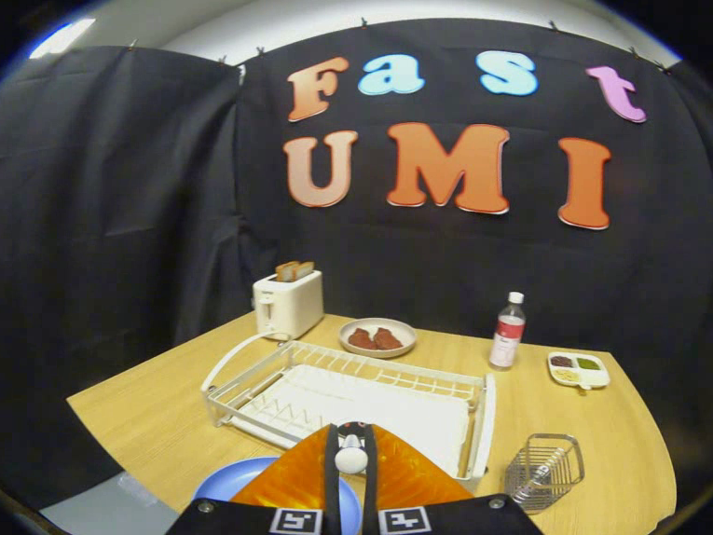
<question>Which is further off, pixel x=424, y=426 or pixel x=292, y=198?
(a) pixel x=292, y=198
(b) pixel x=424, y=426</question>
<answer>a</answer>
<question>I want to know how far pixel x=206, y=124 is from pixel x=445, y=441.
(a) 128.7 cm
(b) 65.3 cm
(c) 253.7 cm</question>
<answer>a</answer>
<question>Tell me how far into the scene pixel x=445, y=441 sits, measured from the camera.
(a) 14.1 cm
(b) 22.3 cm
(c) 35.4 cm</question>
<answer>c</answer>
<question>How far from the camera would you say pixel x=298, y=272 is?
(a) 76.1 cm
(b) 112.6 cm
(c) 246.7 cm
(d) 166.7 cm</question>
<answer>a</answer>
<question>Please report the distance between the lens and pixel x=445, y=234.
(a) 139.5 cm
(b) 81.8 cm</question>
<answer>b</answer>
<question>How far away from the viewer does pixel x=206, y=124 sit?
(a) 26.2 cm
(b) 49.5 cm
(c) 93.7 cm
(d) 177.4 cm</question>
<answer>c</answer>
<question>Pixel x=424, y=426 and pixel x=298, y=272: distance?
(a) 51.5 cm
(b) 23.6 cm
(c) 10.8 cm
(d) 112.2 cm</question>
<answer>a</answer>
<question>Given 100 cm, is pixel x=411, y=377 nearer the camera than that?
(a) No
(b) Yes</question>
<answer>b</answer>
